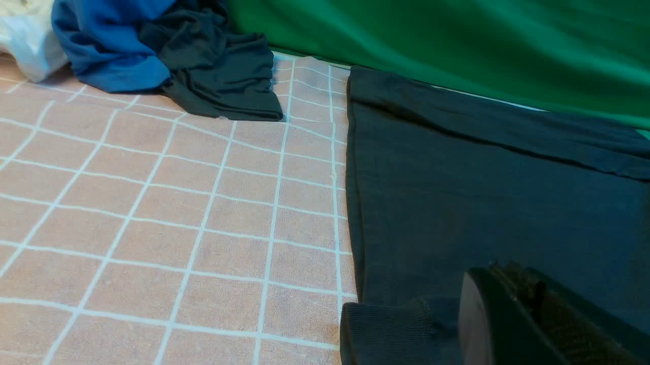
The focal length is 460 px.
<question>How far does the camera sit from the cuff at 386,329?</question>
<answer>About 28.3 centimetres.</answer>
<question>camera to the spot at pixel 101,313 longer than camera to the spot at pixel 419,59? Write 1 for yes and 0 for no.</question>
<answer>0</answer>
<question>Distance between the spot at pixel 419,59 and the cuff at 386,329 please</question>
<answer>About 45.3 centimetres.</answer>
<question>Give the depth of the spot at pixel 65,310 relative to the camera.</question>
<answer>About 24.4 centimetres.</answer>
